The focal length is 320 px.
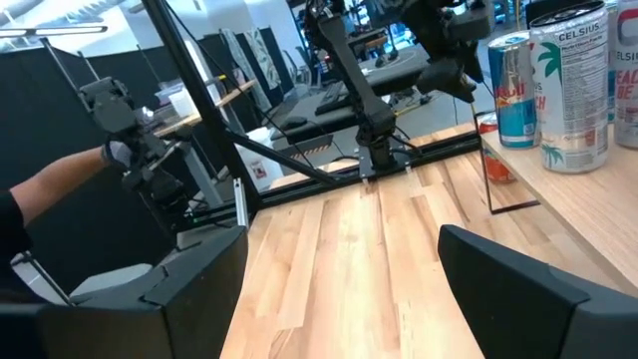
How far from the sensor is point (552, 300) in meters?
0.062

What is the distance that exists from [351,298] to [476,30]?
0.450 metres

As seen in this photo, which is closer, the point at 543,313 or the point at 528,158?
the point at 543,313

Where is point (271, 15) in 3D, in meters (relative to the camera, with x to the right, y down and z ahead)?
(-0.688, -2.597, 5.001)

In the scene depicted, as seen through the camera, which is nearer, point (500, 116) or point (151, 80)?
point (500, 116)

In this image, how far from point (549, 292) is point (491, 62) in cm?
39.3

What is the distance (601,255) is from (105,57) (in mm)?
3665

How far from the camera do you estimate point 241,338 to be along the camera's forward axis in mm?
503

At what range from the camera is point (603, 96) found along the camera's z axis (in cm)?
29.4

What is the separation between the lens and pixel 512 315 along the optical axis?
0.073 m

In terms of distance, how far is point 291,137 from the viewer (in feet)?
4.166

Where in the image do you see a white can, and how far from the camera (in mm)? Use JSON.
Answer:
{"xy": [569, 85], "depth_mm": 291}

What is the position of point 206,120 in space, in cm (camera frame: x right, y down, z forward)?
(-26.4, -14.9, 77.8)

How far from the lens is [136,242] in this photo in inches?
96.03

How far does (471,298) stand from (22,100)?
104.28 inches

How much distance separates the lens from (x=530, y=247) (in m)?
0.452

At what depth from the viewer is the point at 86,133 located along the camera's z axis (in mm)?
2229

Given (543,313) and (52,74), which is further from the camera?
(52,74)
